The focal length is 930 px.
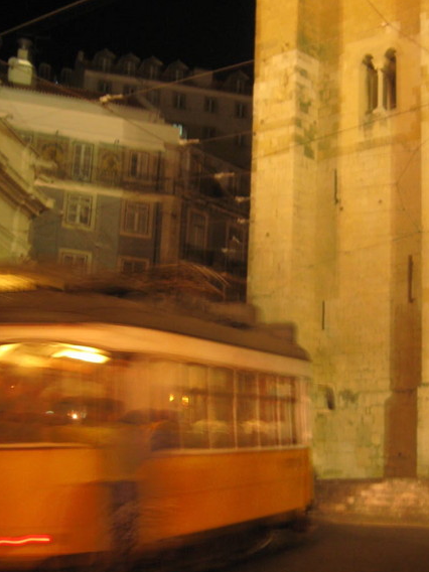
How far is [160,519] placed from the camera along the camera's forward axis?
8.83 meters

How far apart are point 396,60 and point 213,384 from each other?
14.9 meters

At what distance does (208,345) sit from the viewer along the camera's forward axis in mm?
9964

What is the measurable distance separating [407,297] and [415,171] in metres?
2.97

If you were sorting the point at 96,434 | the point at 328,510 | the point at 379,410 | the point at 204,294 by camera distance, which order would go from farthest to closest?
the point at 379,410, the point at 328,510, the point at 204,294, the point at 96,434

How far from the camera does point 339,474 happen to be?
21991mm

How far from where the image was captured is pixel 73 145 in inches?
1412

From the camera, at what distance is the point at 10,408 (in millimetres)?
8242

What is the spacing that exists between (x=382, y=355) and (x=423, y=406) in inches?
94.7

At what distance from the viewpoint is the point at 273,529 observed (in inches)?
475

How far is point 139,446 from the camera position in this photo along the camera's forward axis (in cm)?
858

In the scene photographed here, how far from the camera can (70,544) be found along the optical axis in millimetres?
7892

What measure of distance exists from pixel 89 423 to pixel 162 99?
1869 inches

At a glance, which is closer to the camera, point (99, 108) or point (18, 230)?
point (18, 230)

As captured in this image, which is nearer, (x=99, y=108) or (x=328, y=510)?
(x=328, y=510)

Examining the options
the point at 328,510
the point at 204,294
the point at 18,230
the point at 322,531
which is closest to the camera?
the point at 204,294

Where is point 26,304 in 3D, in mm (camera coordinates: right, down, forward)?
(-1708, 169, 8542)

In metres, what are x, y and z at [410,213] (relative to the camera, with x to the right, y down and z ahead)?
(4.60, -1.69, 21.59)

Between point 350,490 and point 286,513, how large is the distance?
6.64m

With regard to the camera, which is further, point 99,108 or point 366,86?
point 99,108

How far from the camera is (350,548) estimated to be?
12.1 metres

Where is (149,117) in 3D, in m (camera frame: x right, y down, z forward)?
(-2.65, -6.90, 37.97)

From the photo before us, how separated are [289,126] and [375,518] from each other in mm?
10147
